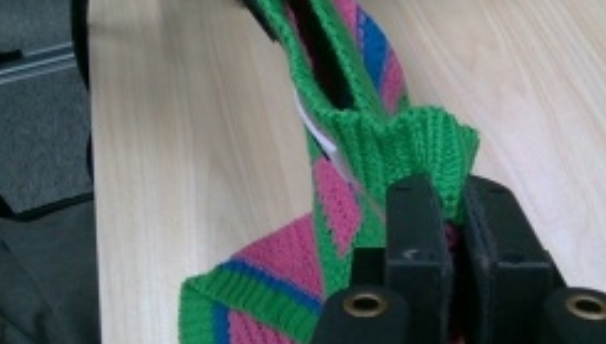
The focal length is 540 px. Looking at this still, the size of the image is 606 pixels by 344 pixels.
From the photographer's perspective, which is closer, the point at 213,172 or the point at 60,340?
the point at 213,172

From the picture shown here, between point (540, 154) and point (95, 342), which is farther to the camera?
point (95, 342)

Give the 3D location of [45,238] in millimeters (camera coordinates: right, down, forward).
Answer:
(-189, 50, 435)

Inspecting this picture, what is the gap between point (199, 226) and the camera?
12.08 inches

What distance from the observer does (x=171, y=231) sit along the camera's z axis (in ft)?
1.01

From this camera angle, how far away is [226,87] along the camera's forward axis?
357 millimetres

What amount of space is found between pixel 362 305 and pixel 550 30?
32.5 cm

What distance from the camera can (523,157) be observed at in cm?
29.0

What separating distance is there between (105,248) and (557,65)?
286 mm

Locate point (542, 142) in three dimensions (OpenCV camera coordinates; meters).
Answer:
(0.138, -0.017, 0.292)

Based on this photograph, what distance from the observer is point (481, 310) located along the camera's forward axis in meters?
0.07

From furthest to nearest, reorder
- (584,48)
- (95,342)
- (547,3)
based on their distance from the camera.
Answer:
1. (95,342)
2. (547,3)
3. (584,48)

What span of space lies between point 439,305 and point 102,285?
259mm

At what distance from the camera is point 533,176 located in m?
0.28

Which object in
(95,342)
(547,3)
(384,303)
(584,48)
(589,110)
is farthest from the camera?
(95,342)

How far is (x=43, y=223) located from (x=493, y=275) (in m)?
0.44

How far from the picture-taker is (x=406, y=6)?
0.37 m

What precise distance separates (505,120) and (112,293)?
236 mm

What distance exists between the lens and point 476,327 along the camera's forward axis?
0.08 metres

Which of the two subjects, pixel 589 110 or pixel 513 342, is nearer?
pixel 513 342

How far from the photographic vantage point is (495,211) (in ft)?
0.28

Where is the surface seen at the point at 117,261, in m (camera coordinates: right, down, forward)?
(-0.097, 0.048, 0.305)

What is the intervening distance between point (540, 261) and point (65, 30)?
1.50m
